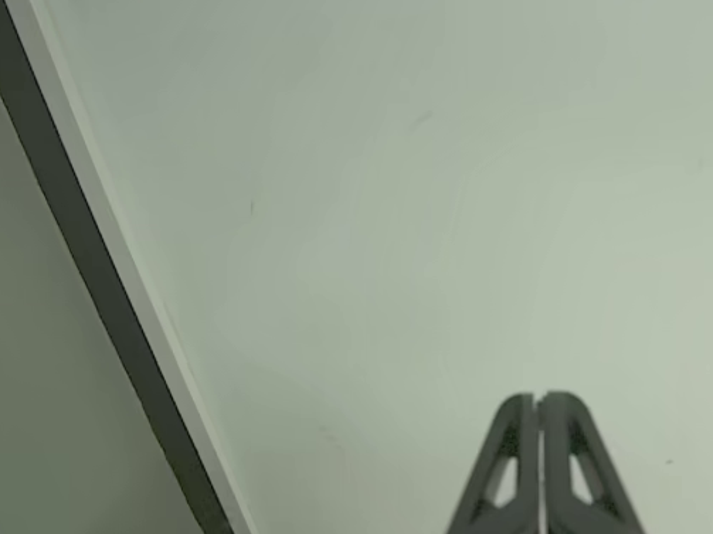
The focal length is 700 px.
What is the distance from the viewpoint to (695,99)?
0.549 metres

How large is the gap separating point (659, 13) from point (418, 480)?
0.565 m

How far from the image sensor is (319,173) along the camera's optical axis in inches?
26.33

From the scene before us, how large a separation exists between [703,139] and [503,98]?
175 mm

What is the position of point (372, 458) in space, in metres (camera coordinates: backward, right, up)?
(-0.816, 0.017, -0.226)

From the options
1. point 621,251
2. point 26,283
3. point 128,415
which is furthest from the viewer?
point 128,415

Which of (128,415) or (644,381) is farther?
(128,415)

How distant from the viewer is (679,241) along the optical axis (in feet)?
1.977

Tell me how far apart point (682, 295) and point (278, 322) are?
1.358 feet

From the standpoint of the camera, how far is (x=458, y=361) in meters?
0.723

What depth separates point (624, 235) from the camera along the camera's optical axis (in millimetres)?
615

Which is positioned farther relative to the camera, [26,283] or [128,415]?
[128,415]

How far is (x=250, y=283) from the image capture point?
745mm

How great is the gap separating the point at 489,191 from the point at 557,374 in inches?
8.29

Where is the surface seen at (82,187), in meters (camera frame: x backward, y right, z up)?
(-0.729, -0.247, 0.070)

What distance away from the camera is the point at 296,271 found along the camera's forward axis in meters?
0.723

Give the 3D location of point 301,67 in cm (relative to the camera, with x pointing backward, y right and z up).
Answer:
(-62.9, -4.2, 16.5)

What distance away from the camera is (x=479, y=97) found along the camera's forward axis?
59.8 cm

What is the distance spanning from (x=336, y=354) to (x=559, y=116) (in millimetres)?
341

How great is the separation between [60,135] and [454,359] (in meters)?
0.415

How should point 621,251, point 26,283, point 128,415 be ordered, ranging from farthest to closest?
point 128,415
point 26,283
point 621,251

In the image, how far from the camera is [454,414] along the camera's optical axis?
2.483 feet

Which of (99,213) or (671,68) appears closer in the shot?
(671,68)
